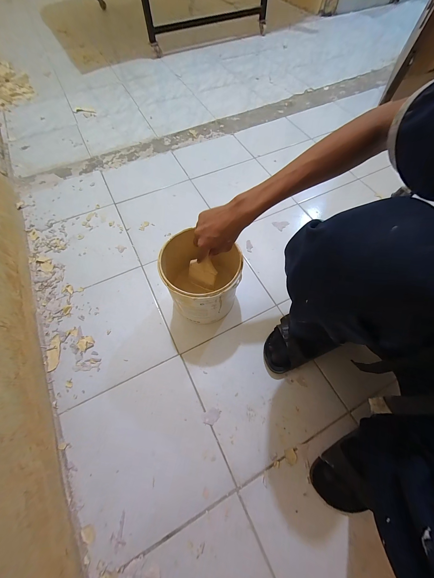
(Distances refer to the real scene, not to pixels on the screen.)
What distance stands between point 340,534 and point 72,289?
0.84 metres

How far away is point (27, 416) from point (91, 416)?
11.5cm

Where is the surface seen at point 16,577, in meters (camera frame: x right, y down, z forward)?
(-0.277, 0.399, 0.298)

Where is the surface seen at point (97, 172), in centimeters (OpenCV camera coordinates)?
(-47.7, -46.3, 85.6)

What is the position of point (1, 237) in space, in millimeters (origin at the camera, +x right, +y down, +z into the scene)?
(-620, -149, 618)

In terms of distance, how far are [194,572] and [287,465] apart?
0.24m

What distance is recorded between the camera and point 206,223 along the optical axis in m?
0.41

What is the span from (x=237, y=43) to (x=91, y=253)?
1766mm

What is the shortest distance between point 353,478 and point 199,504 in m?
0.31

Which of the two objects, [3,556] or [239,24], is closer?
[3,556]

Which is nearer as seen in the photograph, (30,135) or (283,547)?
(283,547)

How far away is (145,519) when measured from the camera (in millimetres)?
419

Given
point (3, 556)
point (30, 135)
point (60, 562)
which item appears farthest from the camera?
point (30, 135)

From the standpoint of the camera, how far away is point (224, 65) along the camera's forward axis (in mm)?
1310

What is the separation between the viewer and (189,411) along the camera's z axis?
50.0cm

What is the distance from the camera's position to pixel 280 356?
525mm

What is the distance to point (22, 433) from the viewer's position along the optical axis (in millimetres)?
409

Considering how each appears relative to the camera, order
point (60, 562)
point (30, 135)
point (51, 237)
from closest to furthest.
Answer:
point (60, 562), point (51, 237), point (30, 135)

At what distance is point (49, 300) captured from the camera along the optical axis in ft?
2.00

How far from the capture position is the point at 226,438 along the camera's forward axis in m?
0.48

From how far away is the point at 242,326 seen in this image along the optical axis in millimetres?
591

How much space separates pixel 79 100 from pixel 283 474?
1694 millimetres

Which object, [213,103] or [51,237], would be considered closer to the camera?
[51,237]
